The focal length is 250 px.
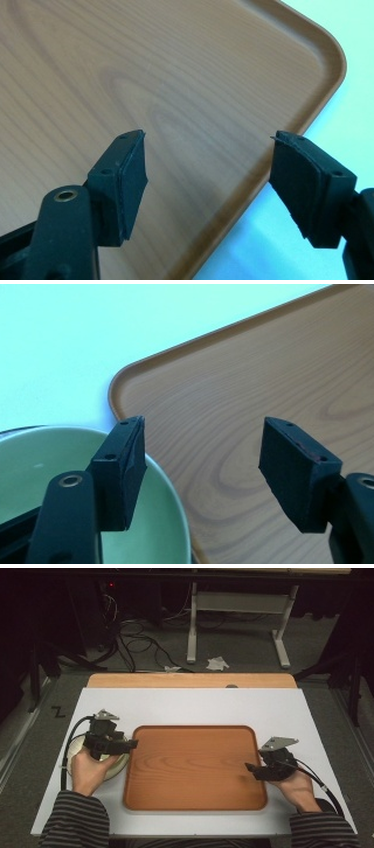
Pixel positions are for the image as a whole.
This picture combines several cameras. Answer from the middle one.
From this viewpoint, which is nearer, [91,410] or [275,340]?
[91,410]

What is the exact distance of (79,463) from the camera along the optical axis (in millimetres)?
143

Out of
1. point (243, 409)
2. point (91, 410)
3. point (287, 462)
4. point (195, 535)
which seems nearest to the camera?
point (287, 462)

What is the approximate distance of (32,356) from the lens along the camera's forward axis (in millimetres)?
217

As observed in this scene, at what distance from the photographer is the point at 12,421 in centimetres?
19.4

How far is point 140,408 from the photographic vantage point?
0.21m

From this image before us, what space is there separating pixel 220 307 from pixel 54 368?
18.1 cm

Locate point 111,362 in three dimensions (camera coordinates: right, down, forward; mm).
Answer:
(-69, -56, 228)

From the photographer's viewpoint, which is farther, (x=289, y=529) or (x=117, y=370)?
(x=117, y=370)

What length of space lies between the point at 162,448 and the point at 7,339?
0.17m

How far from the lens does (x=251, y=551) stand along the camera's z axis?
0.18 metres

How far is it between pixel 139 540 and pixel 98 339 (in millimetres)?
180

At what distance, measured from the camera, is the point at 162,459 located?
199mm

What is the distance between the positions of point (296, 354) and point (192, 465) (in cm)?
16.3

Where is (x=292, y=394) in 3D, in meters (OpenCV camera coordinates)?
(0.100, -0.028, 0.243)

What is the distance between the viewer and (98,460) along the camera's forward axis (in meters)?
0.07

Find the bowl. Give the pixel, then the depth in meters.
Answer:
(19, 482), 0.142 meters

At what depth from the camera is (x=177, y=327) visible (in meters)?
0.26
